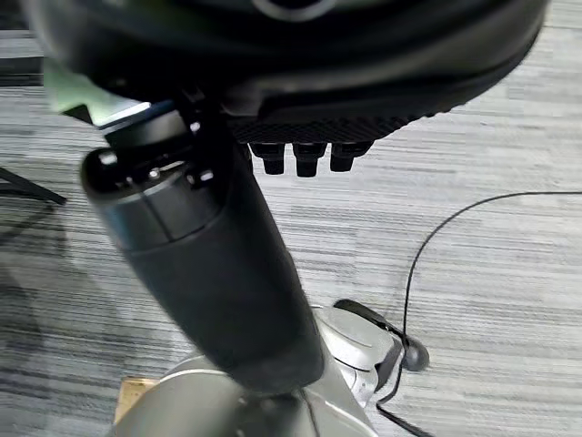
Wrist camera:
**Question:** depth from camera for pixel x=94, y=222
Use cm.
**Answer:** around 70.0 cm

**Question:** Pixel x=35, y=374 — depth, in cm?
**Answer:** around 60.0 cm

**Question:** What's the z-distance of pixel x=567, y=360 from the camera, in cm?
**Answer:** around 56.3 cm

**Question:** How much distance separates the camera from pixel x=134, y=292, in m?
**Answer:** around 0.647 m

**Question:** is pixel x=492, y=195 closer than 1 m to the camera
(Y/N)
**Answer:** Y

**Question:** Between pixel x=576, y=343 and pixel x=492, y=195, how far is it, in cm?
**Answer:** around 35.8 cm

